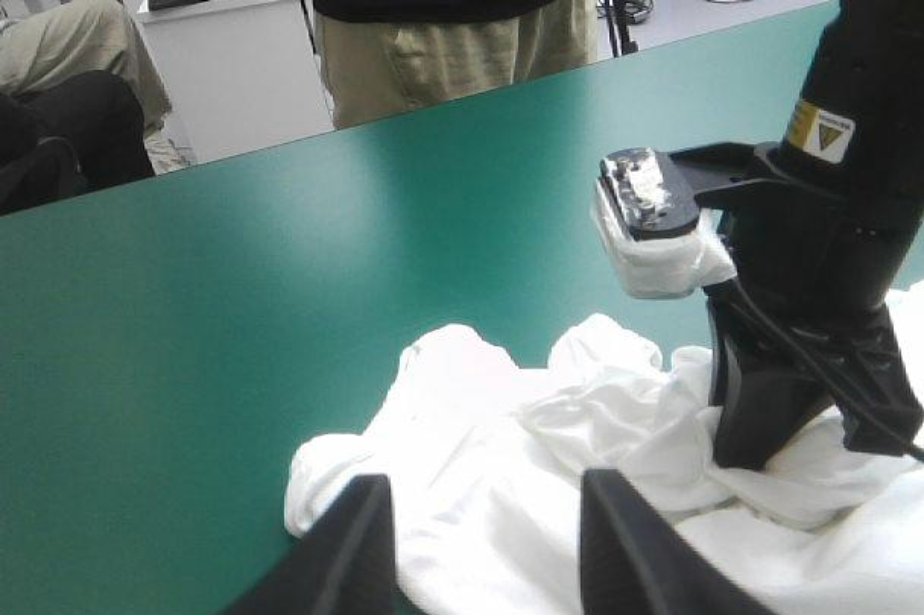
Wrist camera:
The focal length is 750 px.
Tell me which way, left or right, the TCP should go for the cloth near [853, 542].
Easy: right.

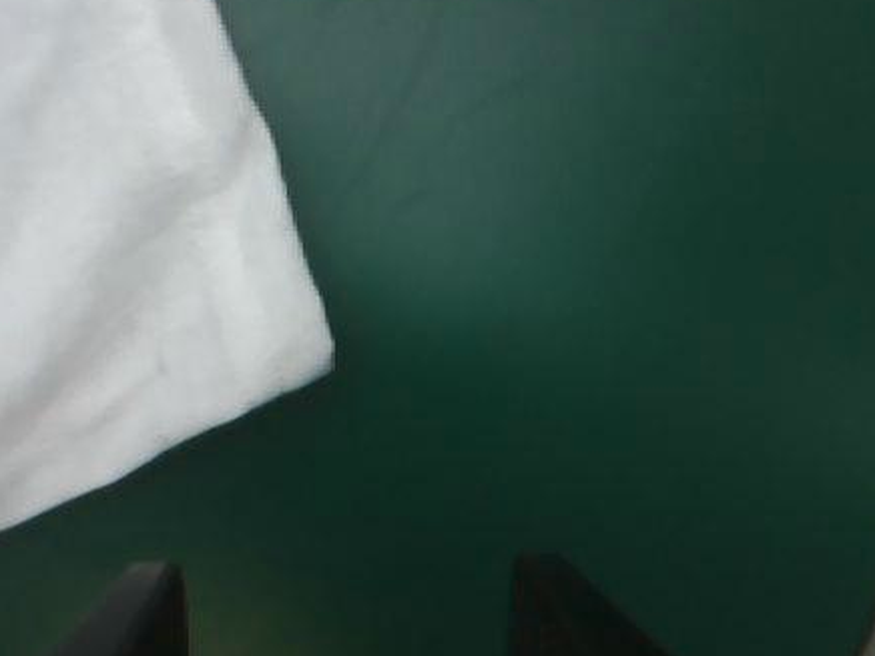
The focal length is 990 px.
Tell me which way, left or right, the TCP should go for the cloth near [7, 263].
Easy: left.

